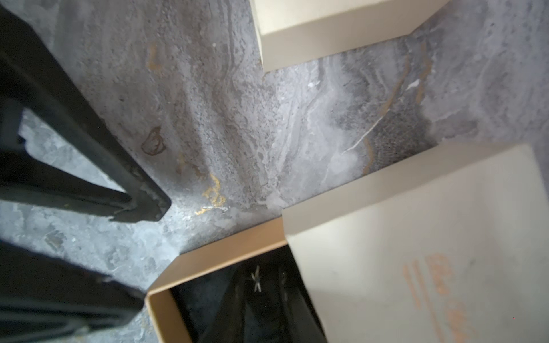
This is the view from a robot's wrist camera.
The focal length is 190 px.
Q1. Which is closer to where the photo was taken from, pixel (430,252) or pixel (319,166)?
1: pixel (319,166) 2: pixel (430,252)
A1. 2

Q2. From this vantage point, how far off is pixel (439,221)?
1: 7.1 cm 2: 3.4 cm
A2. 1

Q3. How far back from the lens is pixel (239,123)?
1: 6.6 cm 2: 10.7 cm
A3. 2

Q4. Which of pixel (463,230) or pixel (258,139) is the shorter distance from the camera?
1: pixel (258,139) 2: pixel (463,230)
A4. 2

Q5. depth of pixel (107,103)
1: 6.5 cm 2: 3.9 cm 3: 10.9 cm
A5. 3

